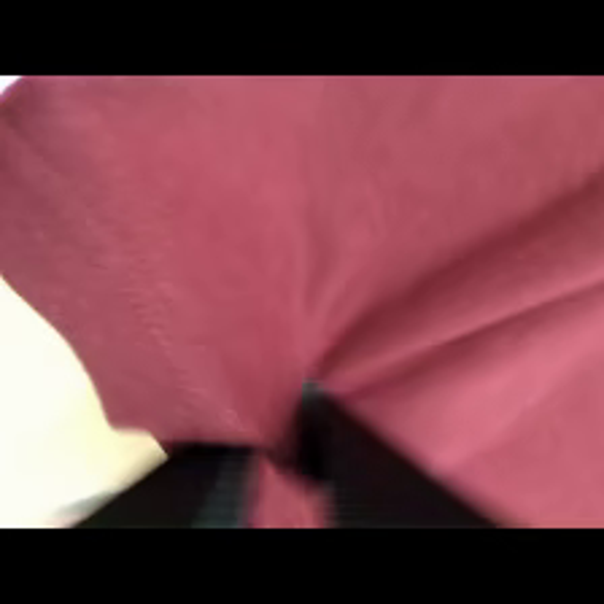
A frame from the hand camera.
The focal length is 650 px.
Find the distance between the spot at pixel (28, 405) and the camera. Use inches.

8.7 in.

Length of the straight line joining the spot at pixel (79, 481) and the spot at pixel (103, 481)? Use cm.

0.9 cm.

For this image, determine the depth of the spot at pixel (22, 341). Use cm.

20.7 cm.

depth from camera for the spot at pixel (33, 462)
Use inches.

9.2 in.

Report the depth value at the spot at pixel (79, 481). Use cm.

24.2 cm.

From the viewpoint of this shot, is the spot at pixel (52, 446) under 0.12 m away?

No.

